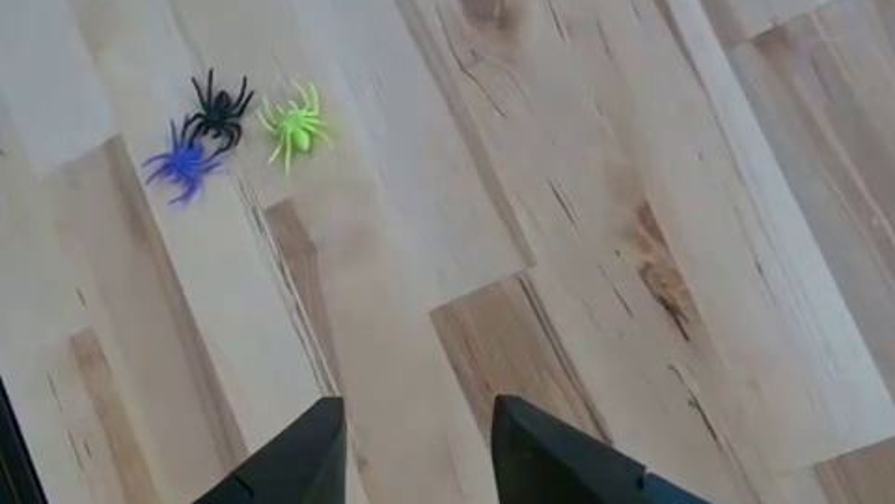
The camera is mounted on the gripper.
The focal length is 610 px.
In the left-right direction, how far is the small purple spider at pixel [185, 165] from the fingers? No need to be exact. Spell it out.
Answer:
Left: three inches.
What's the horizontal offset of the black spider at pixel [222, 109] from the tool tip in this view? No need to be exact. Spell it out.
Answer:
Left: three inches.
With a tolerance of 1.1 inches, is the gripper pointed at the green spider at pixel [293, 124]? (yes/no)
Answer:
No.
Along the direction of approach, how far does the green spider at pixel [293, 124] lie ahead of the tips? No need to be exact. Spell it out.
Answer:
Six inches.
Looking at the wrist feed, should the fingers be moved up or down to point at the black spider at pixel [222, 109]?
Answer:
Up.
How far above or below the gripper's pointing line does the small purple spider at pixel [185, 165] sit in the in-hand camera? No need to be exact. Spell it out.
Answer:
Up: one inch.
